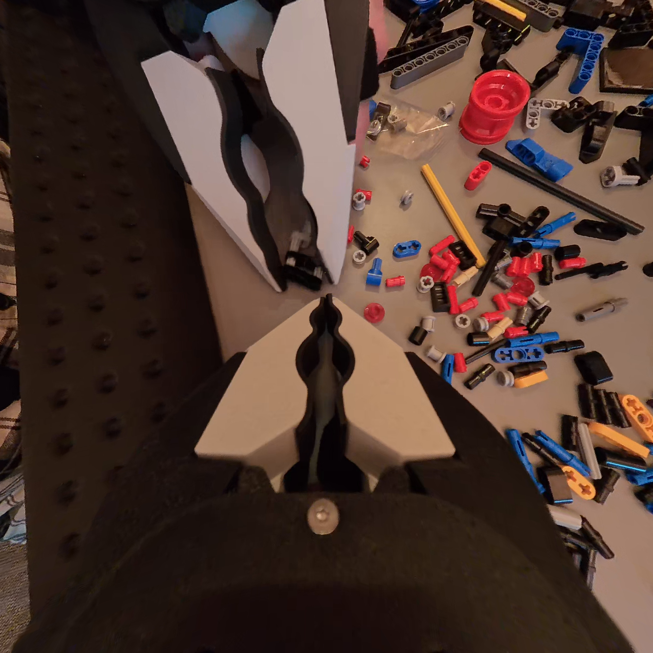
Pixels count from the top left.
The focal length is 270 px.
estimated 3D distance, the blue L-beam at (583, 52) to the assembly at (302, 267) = 227 millimetres
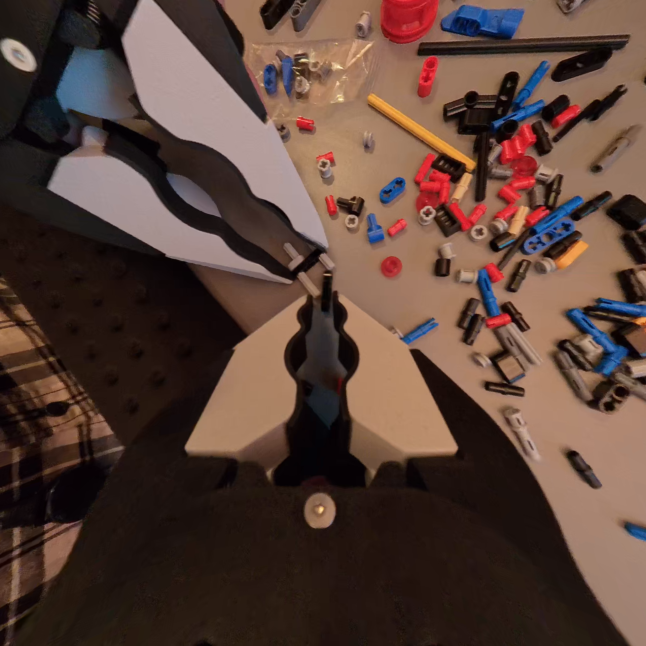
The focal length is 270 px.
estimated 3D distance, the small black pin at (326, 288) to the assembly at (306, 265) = 19 millimetres
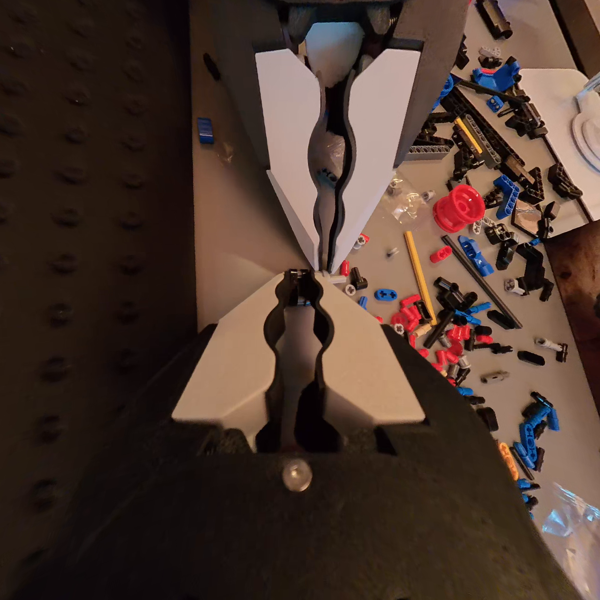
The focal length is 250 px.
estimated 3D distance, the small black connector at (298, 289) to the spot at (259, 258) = 30 millimetres
